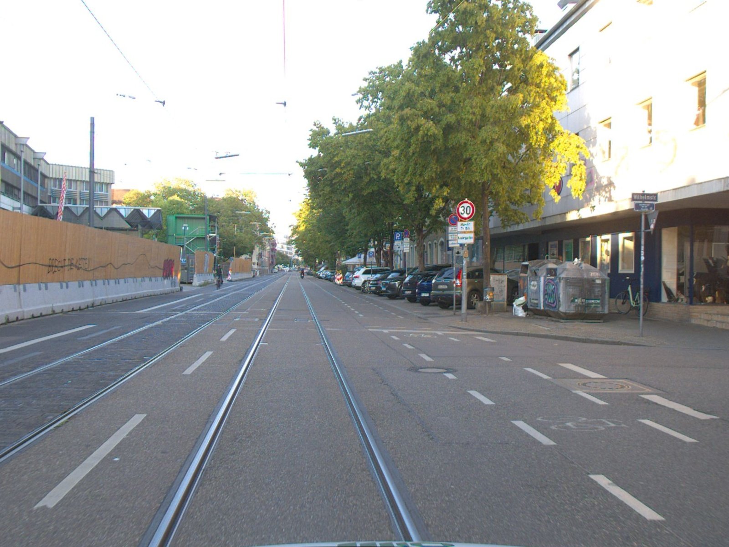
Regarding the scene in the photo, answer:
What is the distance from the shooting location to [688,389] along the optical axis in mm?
9757

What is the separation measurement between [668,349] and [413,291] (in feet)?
67.6

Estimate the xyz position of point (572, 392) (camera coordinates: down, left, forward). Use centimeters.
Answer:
(144, -266, 942)

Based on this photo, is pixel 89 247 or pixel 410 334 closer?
pixel 410 334

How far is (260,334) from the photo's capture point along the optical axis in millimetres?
17282

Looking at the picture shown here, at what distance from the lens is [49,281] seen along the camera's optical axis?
2418 centimetres

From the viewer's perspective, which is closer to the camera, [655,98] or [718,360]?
[718,360]

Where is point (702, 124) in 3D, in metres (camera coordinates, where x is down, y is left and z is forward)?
(-4.09, -9.71, 21.22)

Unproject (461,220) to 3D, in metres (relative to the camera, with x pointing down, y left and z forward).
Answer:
(-1.79, -3.45, 26.19)

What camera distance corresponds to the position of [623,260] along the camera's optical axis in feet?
83.7

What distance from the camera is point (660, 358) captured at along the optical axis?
1306 centimetres

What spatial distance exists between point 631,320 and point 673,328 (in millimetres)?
2335

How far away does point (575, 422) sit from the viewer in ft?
24.6

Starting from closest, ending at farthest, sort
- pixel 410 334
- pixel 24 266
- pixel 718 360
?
pixel 718 360 → pixel 410 334 → pixel 24 266

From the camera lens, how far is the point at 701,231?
25449 mm

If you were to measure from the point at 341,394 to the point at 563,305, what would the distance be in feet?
44.5

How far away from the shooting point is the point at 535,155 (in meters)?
23.6

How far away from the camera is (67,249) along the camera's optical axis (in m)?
25.7

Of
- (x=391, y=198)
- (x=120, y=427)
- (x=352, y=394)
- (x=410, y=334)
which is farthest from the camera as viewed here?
(x=391, y=198)

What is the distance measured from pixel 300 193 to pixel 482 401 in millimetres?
61181

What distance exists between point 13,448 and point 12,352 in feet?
26.3

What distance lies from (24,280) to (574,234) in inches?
804

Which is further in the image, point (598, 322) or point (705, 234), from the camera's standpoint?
point (705, 234)
